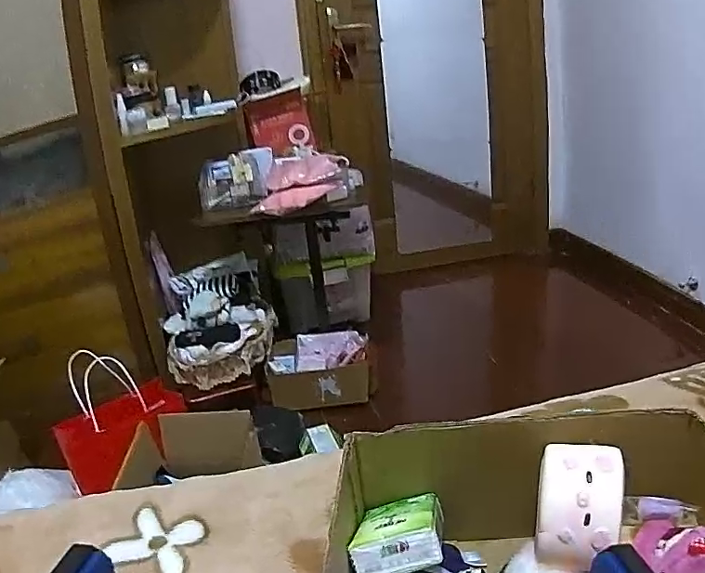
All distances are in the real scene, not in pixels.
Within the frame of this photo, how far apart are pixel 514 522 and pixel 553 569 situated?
0.264ft

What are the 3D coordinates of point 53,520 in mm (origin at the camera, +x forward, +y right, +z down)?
(452, -283, 208)

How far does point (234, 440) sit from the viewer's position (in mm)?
887

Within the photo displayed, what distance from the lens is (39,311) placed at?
1319 mm

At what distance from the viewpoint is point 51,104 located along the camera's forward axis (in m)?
1.119

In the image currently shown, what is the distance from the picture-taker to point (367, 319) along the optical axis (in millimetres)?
1769

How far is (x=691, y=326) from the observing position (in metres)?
1.568

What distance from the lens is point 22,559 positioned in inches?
15.94

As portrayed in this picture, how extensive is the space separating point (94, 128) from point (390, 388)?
96.1cm

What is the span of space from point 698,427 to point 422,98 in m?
1.852

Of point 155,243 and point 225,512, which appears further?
point 155,243

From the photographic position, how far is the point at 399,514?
335 mm

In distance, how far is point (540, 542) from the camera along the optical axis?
0.300 metres

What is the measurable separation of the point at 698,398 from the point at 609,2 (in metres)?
1.655

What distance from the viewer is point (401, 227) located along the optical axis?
2148mm

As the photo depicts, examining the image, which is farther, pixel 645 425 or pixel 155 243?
pixel 155 243

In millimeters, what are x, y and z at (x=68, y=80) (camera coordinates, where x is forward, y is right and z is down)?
(1113, -620, -484)

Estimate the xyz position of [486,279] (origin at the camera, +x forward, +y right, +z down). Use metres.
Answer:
(2.108, 0.496, -0.035)

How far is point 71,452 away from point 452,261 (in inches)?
66.12

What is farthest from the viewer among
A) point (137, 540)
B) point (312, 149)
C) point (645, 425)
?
point (312, 149)

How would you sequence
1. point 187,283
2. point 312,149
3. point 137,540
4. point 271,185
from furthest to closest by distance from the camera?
point 312,149 → point 187,283 → point 271,185 → point 137,540

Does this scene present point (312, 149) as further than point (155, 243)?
Yes

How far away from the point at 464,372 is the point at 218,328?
657 mm
